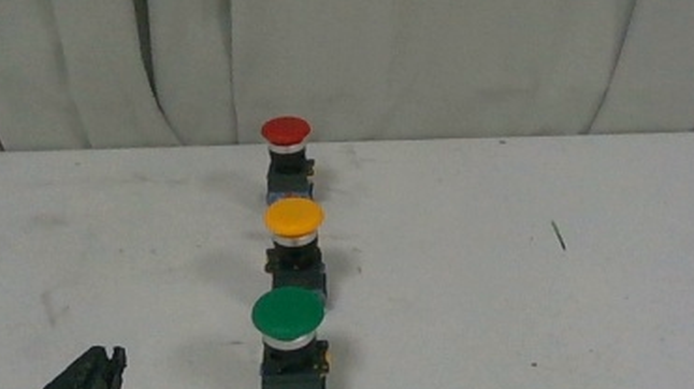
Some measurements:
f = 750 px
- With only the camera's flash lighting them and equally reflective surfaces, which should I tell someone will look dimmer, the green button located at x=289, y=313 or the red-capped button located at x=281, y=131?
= the red-capped button
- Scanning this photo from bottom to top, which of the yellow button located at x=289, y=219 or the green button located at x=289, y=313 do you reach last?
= the yellow button
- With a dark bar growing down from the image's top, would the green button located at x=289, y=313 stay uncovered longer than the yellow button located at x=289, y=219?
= yes
